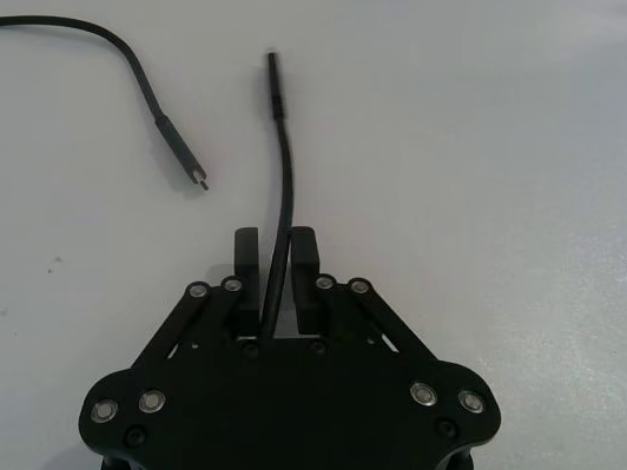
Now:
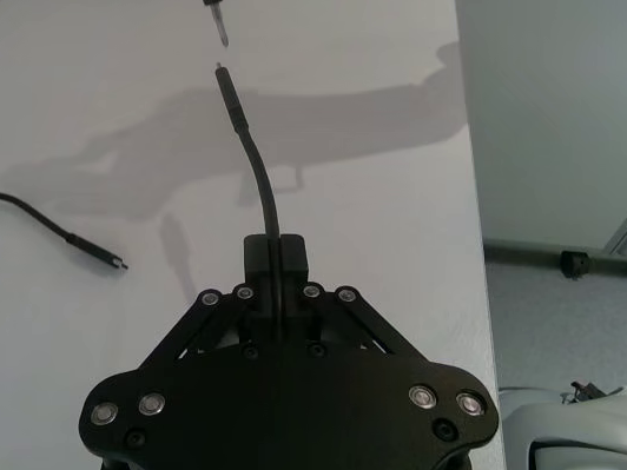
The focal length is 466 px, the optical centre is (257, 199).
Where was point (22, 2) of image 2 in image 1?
out of view
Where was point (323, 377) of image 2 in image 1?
on the gripper
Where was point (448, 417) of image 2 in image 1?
on the gripper
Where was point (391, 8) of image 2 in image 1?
out of view
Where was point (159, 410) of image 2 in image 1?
on the gripper
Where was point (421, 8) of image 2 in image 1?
out of view
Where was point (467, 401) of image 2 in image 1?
on the gripper
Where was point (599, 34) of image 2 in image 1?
out of view
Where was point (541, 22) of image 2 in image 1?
out of view
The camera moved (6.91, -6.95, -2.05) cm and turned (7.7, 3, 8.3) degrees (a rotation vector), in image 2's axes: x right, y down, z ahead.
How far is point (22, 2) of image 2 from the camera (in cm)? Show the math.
Match in image 1: out of view, so can't triangulate
Depth by eye ≈ 55.2 cm
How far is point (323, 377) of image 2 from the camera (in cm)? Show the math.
Match in image 1: it moves with the camera, so can't triangulate
Depth by eye ≈ 10.8 cm
